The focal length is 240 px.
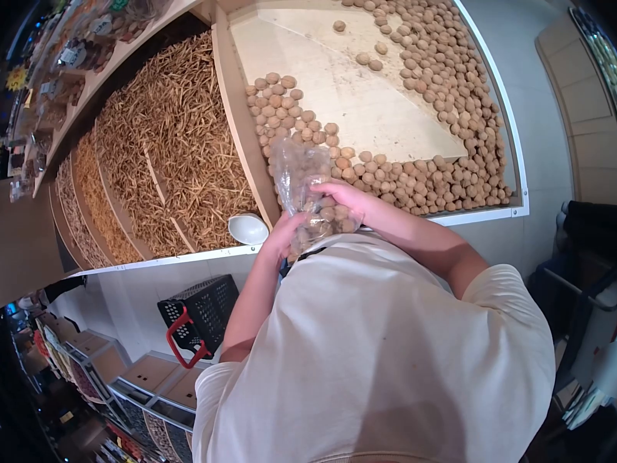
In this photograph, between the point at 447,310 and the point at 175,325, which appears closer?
the point at 447,310

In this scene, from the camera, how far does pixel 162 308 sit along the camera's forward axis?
126.2cm

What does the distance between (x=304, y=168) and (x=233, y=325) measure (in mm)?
387

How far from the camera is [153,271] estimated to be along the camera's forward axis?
1908 millimetres

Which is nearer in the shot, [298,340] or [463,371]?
[463,371]

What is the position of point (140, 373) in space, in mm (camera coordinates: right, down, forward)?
(-1754, 1443, 1651)

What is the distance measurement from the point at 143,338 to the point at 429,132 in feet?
10.044

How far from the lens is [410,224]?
0.431m

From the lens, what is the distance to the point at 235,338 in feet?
1.347

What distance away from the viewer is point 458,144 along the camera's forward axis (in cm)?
51.3

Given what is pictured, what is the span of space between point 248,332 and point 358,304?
0.835 ft

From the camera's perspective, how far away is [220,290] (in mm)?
1471

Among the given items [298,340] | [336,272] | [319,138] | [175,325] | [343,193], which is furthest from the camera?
[175,325]

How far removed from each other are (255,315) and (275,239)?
0.169 metres

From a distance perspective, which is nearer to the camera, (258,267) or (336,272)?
(336,272)

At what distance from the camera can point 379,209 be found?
1.521ft

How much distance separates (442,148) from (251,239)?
57.6cm

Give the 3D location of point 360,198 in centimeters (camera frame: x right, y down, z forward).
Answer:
(10.7, -6.8, 47.9)

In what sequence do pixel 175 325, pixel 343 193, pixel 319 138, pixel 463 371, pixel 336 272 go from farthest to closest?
pixel 175 325, pixel 319 138, pixel 343 193, pixel 336 272, pixel 463 371

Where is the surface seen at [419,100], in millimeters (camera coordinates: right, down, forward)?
(278, -335, 482)

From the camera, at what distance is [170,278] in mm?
1874

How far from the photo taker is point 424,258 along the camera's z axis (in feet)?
1.309

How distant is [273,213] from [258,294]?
224 mm
